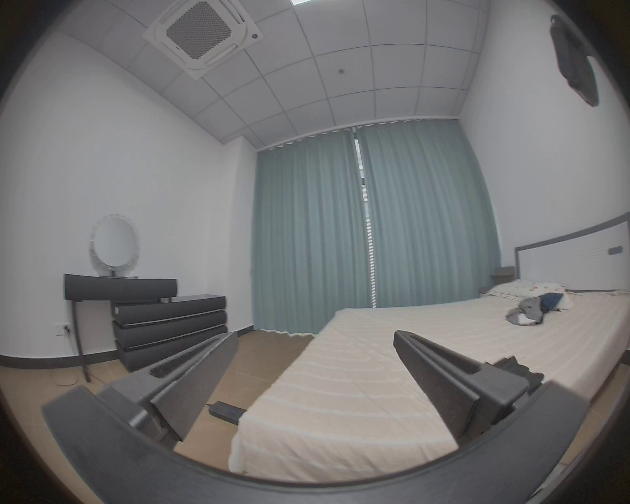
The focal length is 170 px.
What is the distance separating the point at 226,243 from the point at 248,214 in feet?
2.061

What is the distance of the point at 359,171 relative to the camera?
2.058 metres

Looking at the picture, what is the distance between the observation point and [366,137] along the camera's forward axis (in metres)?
2.083

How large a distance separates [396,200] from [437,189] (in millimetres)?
553

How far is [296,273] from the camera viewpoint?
2150 millimetres

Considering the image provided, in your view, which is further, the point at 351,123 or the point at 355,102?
the point at 351,123

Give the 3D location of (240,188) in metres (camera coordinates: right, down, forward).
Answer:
(-1.048, -0.908, 2.233)

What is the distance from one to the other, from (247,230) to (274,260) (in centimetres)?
61.4

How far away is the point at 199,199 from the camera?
1.951 metres

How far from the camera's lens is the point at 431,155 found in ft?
5.835

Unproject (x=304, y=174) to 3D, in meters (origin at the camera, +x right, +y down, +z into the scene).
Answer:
(-0.127, -1.118, 2.309)

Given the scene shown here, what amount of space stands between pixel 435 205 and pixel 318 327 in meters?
2.043

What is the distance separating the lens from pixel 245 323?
7.026 feet

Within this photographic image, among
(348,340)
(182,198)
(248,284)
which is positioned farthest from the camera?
(248,284)

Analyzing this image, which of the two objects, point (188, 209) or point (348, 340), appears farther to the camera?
point (188, 209)

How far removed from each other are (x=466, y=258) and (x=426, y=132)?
1.803m

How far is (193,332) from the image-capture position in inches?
55.46

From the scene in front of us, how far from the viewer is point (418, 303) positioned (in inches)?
66.00

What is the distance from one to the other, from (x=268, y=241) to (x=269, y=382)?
1.743 meters

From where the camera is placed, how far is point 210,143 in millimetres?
2062

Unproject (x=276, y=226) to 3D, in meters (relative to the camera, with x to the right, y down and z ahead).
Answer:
(-0.513, -0.362, 2.336)

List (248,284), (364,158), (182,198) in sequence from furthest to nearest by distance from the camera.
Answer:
1. (248,284)
2. (364,158)
3. (182,198)

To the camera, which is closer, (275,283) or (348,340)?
(348,340)
